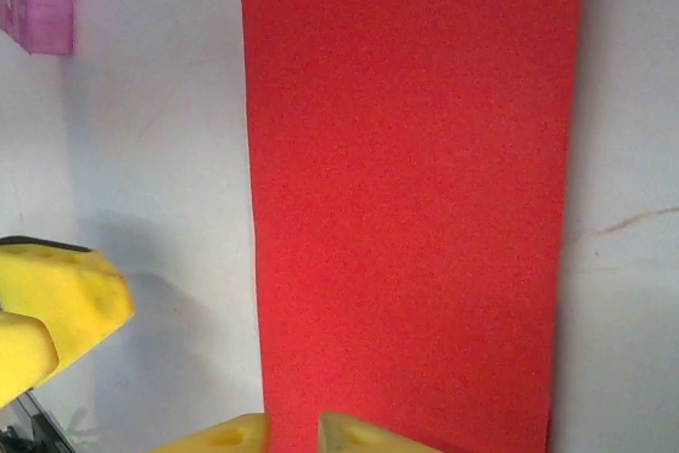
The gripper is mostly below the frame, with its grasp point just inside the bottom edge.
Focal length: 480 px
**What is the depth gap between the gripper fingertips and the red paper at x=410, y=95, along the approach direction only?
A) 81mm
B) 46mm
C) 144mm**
B

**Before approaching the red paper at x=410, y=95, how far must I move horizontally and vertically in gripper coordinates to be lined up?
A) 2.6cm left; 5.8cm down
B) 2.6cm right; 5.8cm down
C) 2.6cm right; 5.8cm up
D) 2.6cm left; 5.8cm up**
C

